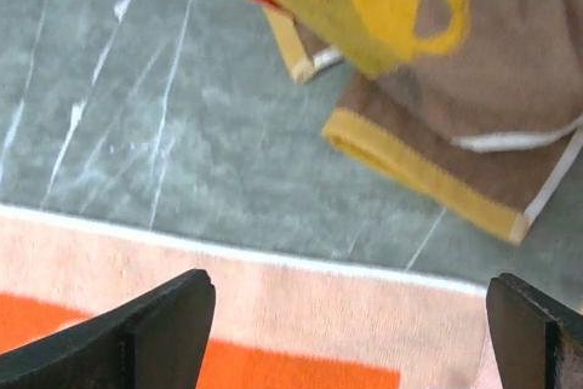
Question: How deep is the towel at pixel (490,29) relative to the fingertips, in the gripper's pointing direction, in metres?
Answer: 0.13

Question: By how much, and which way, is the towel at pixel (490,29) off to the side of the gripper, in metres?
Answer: 0.06 right

